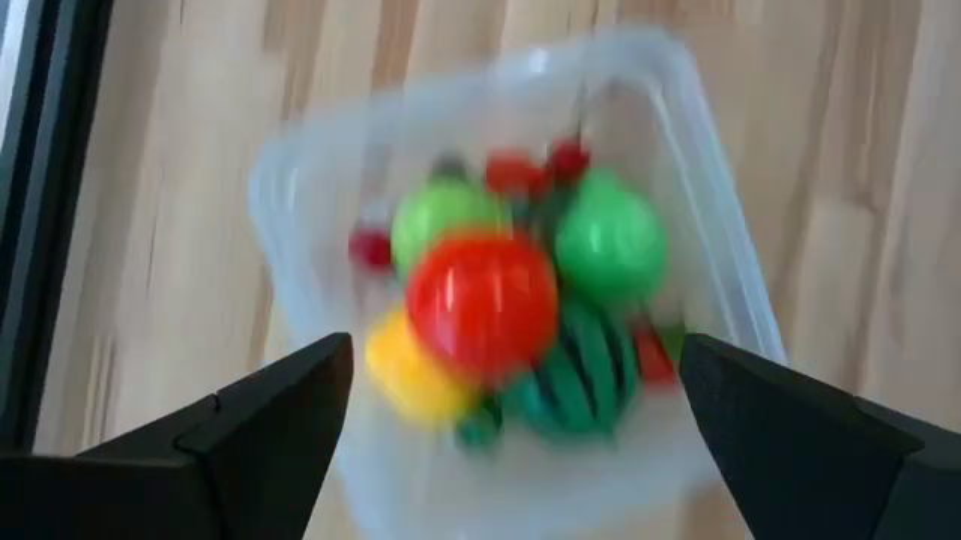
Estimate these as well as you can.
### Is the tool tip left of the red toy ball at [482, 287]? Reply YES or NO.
NO

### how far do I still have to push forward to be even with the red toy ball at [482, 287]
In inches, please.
Around 2.5 in to go.

